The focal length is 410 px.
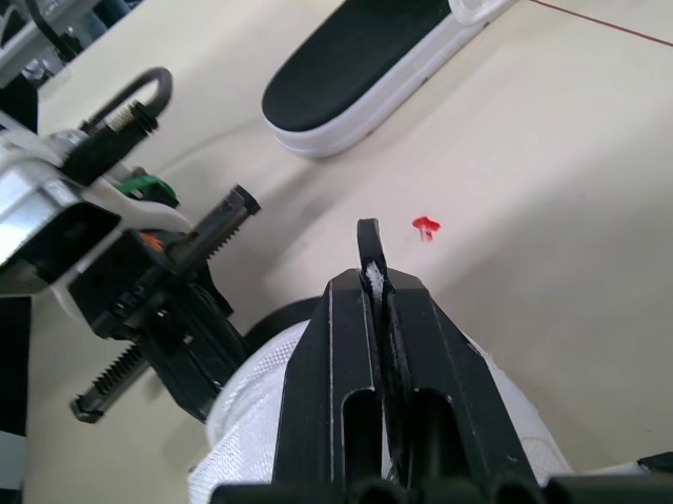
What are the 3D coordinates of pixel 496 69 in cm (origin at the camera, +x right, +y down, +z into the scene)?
(8.6, -10.2, 22.1)

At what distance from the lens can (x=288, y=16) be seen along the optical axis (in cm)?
35.9

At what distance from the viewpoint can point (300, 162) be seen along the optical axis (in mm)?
258

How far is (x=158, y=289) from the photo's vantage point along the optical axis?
158 millimetres

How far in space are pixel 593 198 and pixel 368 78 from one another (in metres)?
0.13

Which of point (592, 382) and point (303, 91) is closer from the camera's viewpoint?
point (592, 382)

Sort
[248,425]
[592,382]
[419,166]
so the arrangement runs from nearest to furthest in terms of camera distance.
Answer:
[248,425] < [592,382] < [419,166]

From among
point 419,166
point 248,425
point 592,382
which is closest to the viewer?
point 248,425

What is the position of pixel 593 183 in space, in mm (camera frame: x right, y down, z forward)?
(105, -30, 168)

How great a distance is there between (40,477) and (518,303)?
0.896 feet

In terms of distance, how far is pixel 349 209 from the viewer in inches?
8.67

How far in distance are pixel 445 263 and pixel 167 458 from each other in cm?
16.6

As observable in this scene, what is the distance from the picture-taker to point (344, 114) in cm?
22.4

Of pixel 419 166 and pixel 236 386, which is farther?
pixel 419 166

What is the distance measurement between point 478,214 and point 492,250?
0.02 metres

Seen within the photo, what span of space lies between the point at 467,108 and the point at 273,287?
14.0 cm

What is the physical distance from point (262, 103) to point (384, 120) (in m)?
0.08

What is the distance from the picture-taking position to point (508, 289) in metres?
0.16

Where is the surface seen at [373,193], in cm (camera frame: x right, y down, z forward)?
(1.8, -3.3, 21.9)

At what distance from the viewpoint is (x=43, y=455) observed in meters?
0.24

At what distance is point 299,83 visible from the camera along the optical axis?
249mm

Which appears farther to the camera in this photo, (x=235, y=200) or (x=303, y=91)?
(x=303, y=91)

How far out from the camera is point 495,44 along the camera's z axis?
230 millimetres
